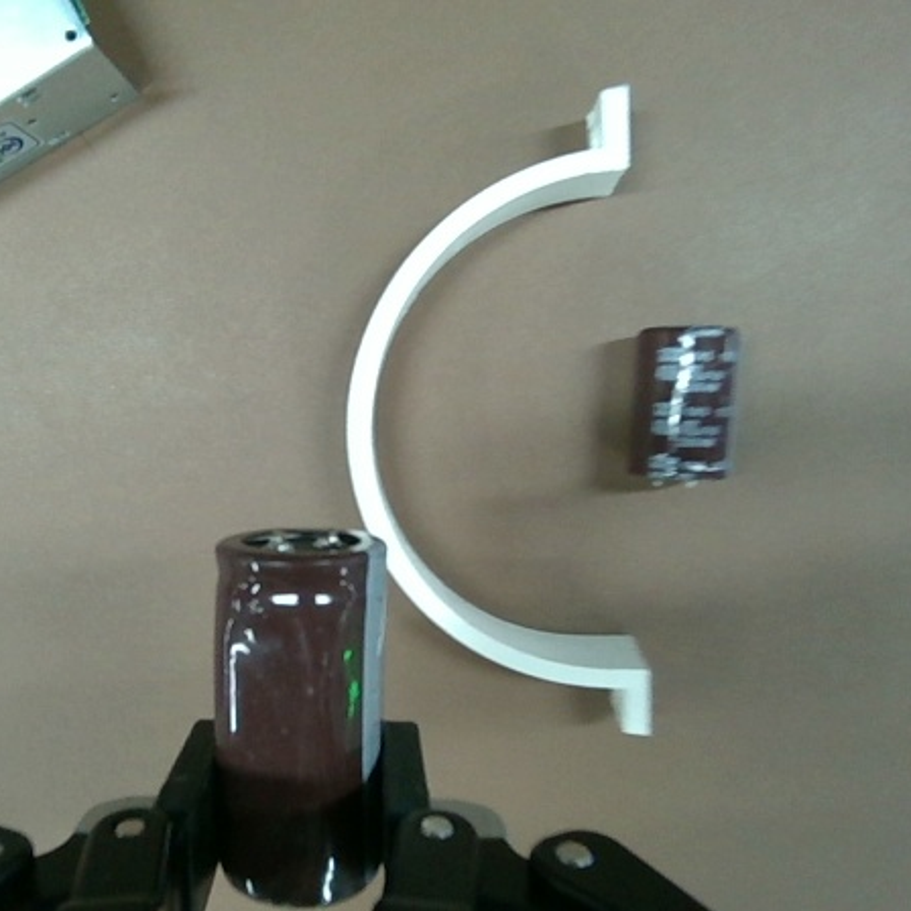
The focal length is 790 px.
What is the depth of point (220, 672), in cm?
13.7
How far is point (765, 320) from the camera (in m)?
0.26
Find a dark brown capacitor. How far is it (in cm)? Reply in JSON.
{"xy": [295, 672], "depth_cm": 12.9}
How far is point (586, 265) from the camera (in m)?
0.26
